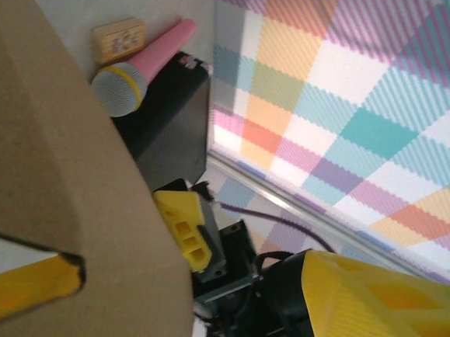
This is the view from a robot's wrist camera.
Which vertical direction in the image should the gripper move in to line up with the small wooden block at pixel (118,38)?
up
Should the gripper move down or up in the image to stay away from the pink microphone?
down
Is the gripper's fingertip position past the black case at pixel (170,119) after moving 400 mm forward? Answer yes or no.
yes
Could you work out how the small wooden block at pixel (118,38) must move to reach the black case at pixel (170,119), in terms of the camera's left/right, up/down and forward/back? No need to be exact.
44 mm to the right, 71 mm down and 67 mm forward
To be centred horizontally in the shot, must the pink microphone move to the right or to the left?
right
